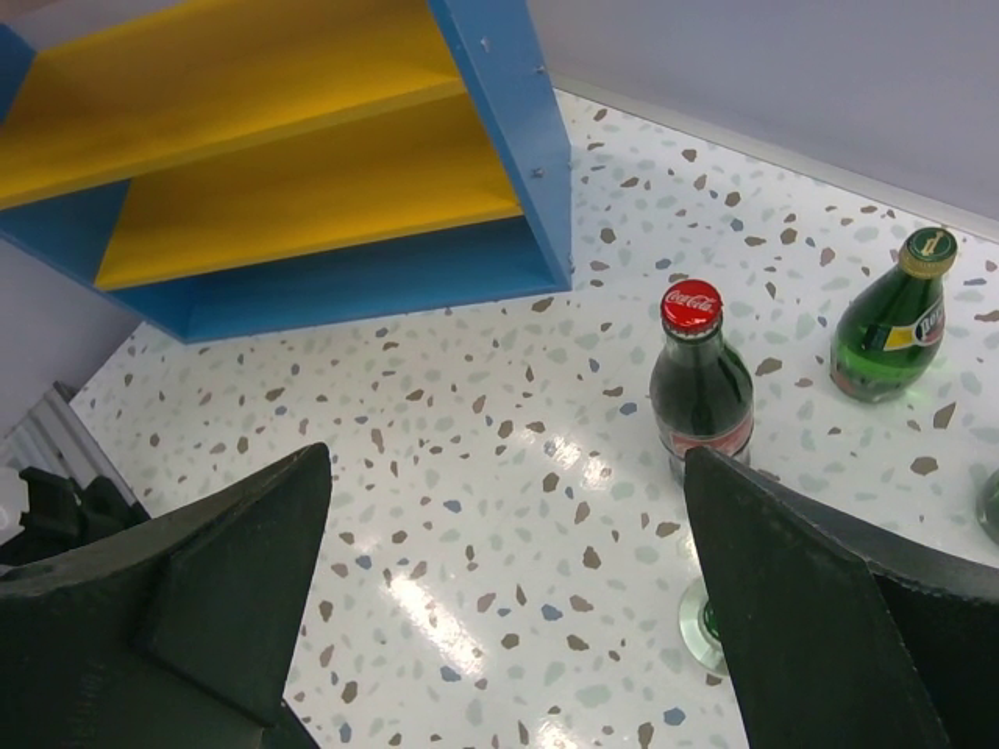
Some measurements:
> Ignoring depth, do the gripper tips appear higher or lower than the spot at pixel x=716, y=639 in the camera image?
Higher.
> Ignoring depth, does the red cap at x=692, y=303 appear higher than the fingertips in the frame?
Yes.
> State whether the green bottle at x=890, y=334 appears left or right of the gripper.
Right.
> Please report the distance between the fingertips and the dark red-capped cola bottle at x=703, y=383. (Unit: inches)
8.2 in.
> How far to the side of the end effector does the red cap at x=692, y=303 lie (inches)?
Right: 3.3 in.
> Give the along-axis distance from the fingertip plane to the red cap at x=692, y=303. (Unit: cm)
12.4 cm.
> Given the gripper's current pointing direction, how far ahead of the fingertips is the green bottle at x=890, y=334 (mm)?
207 mm.
